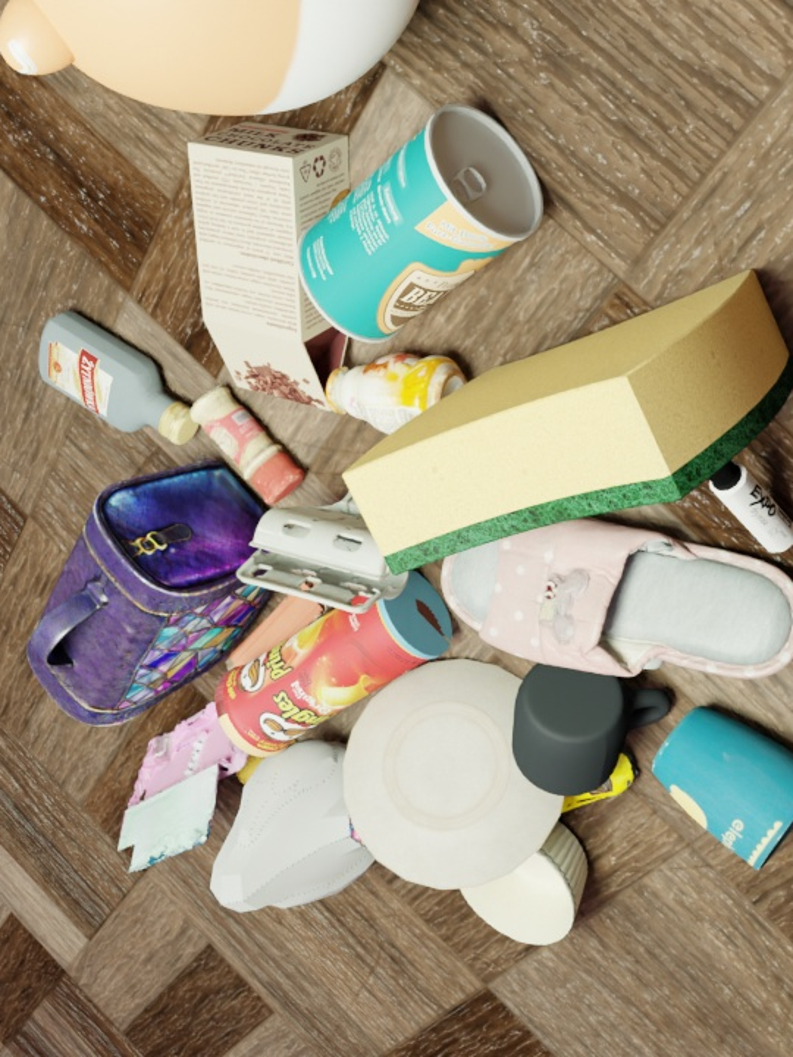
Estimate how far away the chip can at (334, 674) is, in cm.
115.5
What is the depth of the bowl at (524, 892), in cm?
116.6
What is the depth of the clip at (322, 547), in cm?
106.1
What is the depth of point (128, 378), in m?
1.18
